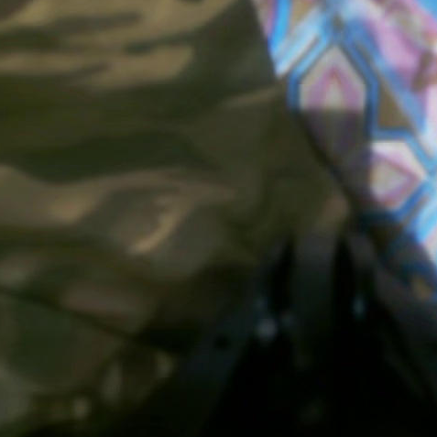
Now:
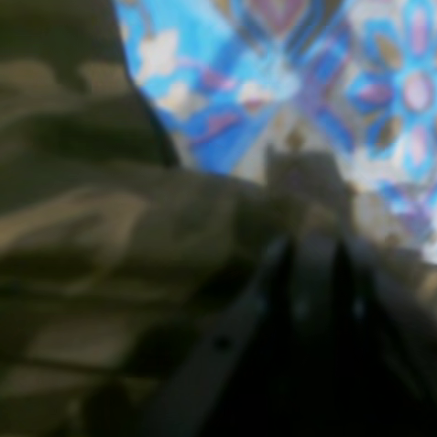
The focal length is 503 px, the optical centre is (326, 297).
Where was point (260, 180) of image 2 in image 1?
hidden
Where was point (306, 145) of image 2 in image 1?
hidden
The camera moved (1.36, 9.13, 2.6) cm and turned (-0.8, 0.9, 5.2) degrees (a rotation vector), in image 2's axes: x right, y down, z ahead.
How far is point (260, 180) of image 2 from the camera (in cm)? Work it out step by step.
Match in image 1: hidden, so can't triangulate
Estimated depth ≈ 20.7 cm
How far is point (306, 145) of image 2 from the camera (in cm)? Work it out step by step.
Match in image 1: hidden, so can't triangulate
Estimated depth ≈ 21.0 cm
